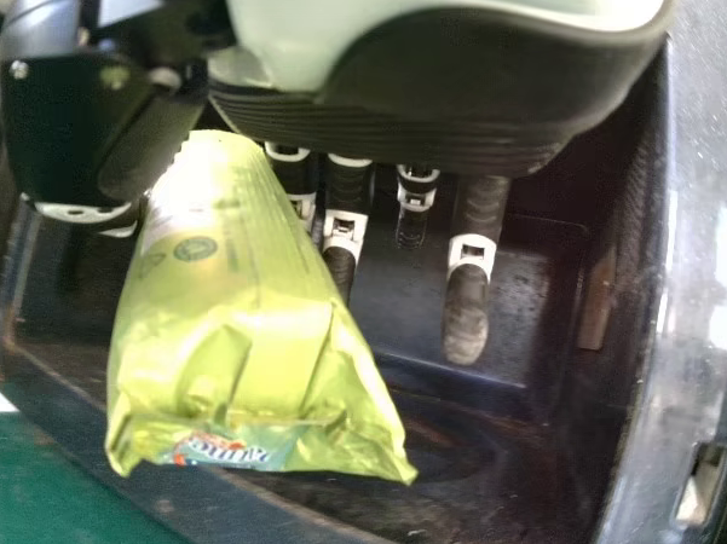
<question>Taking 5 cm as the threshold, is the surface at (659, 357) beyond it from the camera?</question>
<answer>Yes</answer>
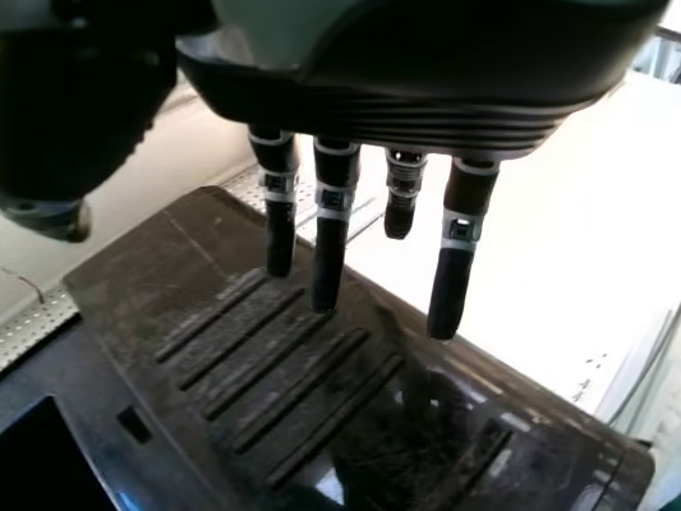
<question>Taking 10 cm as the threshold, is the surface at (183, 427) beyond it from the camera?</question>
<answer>Yes</answer>
